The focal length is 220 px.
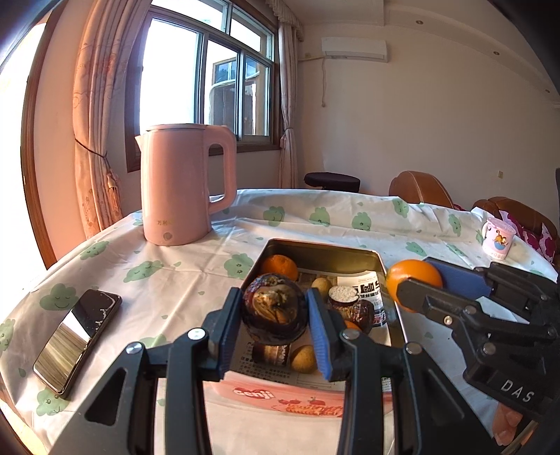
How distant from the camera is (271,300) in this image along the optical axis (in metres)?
0.10

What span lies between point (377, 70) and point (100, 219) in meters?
2.93

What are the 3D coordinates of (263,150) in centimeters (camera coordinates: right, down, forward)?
(-10.3, -89.9, 203.6)

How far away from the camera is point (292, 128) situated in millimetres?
2207

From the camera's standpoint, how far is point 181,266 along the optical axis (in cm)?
29.7

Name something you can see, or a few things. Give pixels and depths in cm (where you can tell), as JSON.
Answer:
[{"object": "dark fruit", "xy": [275, 308], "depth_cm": 10.1}, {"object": "flat black smartphone", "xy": [79, 337]}, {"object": "pink plastic electric kettle", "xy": [182, 185], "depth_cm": 33.5}, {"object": "small orange", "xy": [278, 264], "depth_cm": 24.9}, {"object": "rectangular metal tin", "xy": [316, 250], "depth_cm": 28.3}, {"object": "cloth-covered tabletop", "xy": [196, 252], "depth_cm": 33.9}]

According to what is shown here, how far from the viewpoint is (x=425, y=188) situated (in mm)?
1185

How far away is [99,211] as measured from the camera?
0.65 metres

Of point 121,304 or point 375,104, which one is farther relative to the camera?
point 375,104

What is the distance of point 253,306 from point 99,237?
0.39m

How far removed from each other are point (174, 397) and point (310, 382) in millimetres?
138

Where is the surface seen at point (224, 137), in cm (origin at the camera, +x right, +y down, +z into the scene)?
(-9.0, -18.4, 34.8)

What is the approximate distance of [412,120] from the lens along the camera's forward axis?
181.6 cm

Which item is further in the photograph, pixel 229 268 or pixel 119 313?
pixel 229 268

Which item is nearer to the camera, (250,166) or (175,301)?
(175,301)

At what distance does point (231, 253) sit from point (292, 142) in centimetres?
225.1

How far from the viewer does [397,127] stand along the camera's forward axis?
76.20 inches

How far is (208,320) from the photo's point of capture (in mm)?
89
